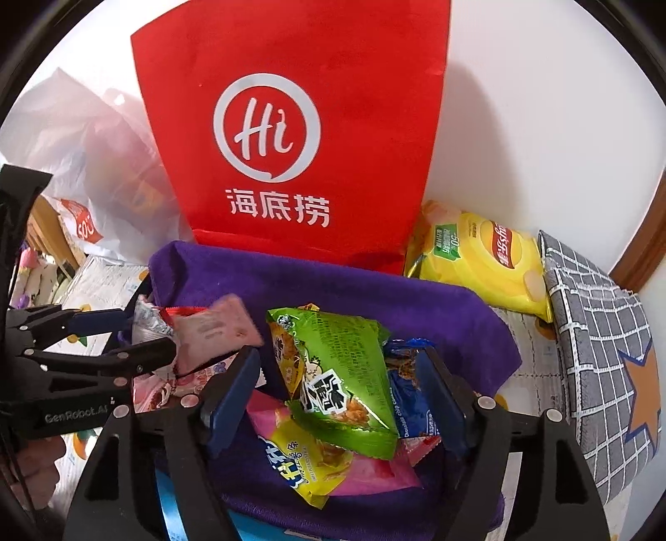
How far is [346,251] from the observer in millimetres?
215

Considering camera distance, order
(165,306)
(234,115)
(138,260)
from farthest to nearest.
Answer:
(138,260) → (165,306) → (234,115)

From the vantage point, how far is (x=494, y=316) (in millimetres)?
197

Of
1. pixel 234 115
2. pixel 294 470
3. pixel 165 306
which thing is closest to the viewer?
pixel 294 470

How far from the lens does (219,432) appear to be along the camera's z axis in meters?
0.07

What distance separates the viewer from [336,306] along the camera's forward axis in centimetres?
23.6

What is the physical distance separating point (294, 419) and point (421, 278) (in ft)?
0.56

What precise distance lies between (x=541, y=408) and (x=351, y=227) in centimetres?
24.9

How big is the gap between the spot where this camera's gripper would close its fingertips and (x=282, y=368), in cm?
5.5

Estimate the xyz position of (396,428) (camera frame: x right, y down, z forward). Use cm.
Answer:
(2.0, 5.1, 7.8)

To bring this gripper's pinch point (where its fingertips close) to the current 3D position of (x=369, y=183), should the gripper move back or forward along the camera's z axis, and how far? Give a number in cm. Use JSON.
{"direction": "forward", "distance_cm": 3.4}

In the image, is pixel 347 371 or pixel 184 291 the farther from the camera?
pixel 184 291

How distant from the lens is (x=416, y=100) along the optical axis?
111 mm

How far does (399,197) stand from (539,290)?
0.20 m

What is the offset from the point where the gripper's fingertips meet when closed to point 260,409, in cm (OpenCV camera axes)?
(-4.7, 3.8, 0.5)

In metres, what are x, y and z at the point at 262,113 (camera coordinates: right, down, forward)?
(-0.050, -0.112, 0.137)

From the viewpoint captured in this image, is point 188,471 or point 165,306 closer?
point 188,471

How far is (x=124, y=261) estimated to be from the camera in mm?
278

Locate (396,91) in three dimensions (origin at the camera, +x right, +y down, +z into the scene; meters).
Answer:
(0.032, -0.106, 0.110)

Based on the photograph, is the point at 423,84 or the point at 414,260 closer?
the point at 423,84

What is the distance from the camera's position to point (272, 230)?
8.63 inches

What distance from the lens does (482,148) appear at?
0.23 meters

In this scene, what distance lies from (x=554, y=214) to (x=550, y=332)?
0.17 metres

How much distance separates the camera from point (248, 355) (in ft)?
0.33

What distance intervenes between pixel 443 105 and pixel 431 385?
0.867 feet

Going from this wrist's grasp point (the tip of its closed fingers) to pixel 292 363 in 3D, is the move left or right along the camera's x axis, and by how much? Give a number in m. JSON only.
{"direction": "left", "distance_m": 0.029}

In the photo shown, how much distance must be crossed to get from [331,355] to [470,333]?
0.15m
